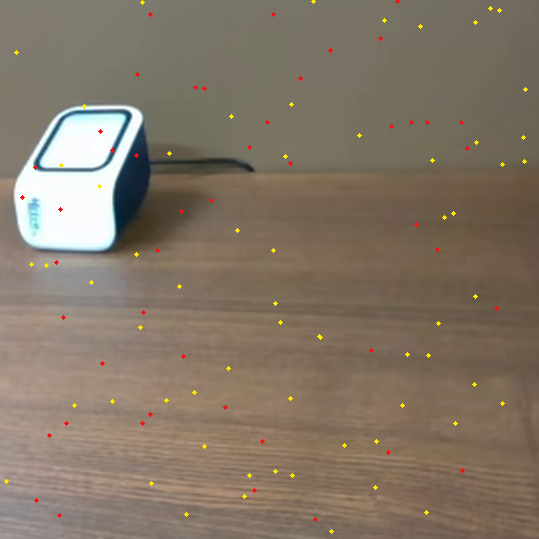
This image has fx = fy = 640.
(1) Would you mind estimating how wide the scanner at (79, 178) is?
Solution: About 11.0 cm, judging by the image.
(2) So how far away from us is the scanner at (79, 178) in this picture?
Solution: The depth is 51.5 cm.
